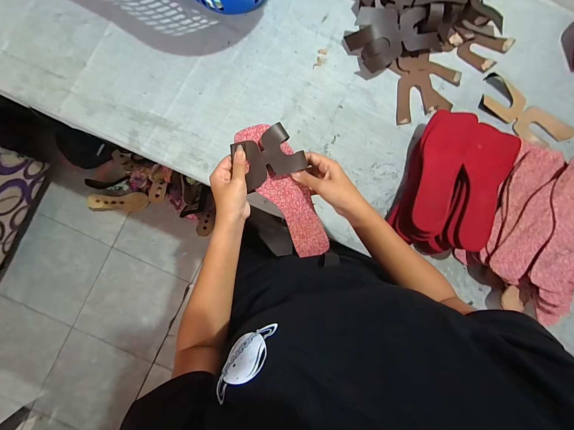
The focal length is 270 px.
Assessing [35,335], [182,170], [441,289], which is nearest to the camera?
[441,289]

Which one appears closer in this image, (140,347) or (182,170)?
(182,170)

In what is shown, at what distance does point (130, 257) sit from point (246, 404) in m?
1.282

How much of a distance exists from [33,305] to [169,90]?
1291mm

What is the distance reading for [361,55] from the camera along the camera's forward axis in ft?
1.863

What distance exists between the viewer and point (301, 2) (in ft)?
1.908

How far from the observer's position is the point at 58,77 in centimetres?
55.0

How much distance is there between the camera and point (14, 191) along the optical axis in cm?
101.3

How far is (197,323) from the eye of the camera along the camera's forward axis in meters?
0.372

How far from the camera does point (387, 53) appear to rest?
54.8 cm

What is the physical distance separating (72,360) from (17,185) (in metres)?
0.803

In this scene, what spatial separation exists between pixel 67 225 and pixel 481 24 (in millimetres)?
1636

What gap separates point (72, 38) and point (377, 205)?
0.705 metres

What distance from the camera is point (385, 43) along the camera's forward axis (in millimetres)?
540

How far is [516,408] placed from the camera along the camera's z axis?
0.592ft

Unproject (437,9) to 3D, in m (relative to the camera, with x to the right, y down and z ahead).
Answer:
(0.289, -0.394, 0.525)

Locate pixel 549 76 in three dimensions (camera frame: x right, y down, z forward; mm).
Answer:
(578, -304, 602)

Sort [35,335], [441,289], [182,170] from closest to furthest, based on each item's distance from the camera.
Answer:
1. [441,289]
2. [182,170]
3. [35,335]

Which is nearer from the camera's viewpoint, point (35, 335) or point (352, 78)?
point (352, 78)

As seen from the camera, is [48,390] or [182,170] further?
[48,390]

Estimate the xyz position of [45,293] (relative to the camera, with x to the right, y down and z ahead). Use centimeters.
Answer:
(-108.4, 35.4, 123.3)

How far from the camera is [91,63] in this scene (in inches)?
21.80

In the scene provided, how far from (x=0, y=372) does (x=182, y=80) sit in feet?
5.101
